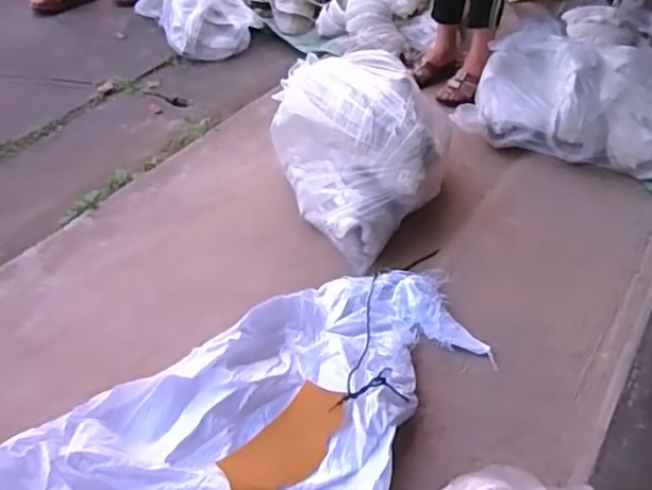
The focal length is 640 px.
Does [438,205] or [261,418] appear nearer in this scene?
[261,418]

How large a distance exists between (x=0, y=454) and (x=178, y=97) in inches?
58.46

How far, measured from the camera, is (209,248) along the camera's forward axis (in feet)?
4.799

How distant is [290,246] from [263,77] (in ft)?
3.723

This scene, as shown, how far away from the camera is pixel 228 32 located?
2367 millimetres

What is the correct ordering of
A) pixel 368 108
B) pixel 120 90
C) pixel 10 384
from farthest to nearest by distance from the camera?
pixel 120 90 > pixel 368 108 > pixel 10 384

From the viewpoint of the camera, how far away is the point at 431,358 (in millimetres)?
1173

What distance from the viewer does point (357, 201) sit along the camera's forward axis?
1374mm

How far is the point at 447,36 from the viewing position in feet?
6.725

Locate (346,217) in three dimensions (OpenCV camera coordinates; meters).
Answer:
(0.044, -0.061, 1.373)

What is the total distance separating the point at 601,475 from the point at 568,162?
34.76 inches

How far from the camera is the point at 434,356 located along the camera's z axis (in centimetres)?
117.6

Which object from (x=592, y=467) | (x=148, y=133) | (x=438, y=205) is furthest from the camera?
(x=148, y=133)

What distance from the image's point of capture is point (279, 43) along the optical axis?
8.407 feet

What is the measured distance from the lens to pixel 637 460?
103.6cm

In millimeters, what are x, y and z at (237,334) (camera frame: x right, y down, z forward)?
(-153, 155, 1107)

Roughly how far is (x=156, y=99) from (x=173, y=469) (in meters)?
1.420

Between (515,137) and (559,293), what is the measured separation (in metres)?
0.550

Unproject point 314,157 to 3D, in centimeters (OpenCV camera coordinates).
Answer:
(-2.7, -20.6, 149.3)

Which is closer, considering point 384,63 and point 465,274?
point 465,274

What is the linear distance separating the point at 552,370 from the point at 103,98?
1683 millimetres

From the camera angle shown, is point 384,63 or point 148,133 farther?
point 148,133

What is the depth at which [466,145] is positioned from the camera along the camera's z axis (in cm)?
177.2
